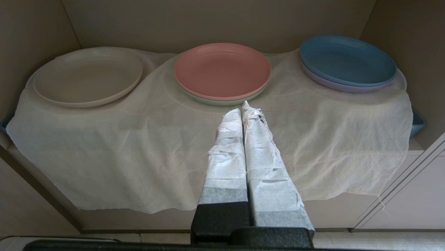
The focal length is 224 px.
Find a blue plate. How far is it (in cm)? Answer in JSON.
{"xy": [348, 59], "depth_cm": 52.1}
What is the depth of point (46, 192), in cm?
50.8
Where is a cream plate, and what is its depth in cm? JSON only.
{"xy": [89, 76], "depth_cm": 47.3}
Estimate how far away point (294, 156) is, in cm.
42.6
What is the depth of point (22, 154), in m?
0.42
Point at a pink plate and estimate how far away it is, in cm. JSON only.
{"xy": [223, 70], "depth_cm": 48.7}
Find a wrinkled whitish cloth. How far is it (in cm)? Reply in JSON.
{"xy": [146, 147], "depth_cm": 40.8}
